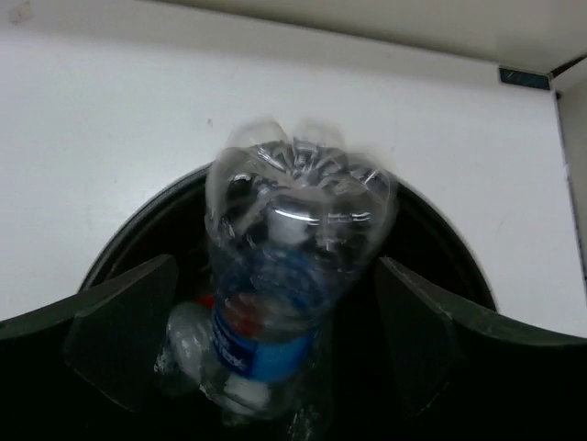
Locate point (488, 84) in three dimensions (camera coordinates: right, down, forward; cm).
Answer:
(34.1, -23.4, 60.2)

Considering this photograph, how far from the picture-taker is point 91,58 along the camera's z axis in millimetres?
453

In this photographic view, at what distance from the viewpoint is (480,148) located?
572 mm

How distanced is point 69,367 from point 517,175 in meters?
0.667

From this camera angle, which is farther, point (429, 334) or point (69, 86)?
point (69, 86)

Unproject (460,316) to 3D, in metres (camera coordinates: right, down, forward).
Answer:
(0.041, 0.022, 0.084)

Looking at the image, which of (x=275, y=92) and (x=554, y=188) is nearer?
(x=275, y=92)

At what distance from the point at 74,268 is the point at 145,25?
0.329 m

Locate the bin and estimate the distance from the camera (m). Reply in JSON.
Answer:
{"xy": [436, 234], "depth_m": 0.213}

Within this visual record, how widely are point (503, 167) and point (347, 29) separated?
1.086 ft

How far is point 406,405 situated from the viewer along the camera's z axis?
11.0 centimetres

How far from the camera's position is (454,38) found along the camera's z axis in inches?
21.99

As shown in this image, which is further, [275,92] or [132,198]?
[275,92]

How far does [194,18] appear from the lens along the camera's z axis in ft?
1.627

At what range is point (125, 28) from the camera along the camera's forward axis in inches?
18.52

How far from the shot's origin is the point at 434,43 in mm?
572

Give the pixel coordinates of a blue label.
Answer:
(278, 359)

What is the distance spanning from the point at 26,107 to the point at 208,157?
8.70 inches

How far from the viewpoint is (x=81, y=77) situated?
1.464ft
